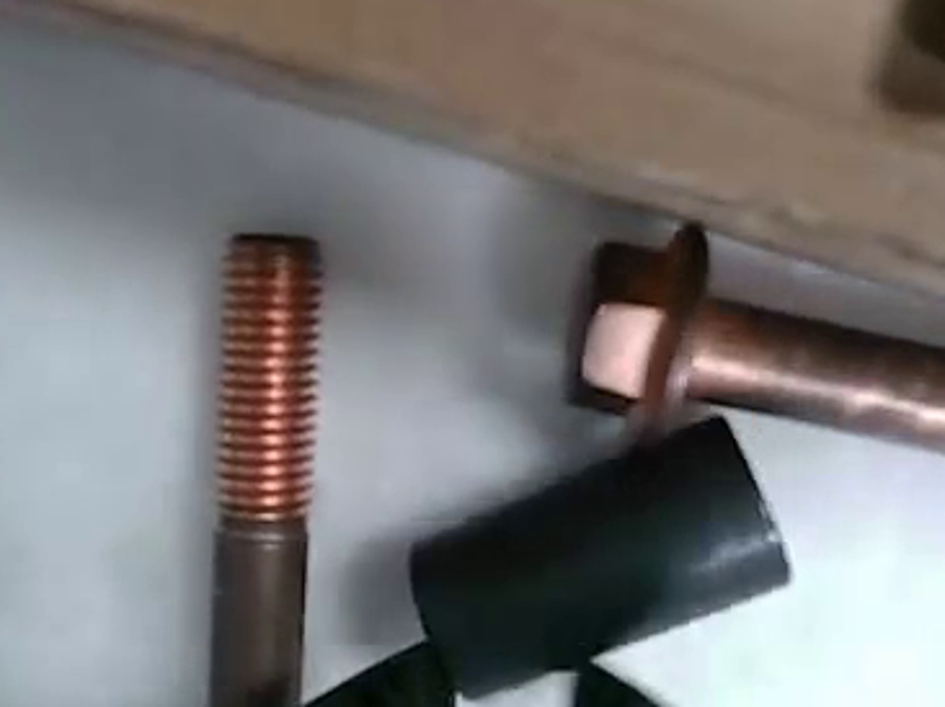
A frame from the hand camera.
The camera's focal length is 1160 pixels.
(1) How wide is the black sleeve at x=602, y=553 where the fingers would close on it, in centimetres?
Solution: About 1.8 cm, judging by the image.
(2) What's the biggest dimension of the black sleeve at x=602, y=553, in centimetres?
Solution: Looks like 3.7 cm.
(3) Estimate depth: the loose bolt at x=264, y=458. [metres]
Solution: About 0.116 m.
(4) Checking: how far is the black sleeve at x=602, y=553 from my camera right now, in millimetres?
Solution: It's about 116 mm away.
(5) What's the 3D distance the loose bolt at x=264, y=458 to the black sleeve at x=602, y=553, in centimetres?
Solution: Around 3.5 cm.
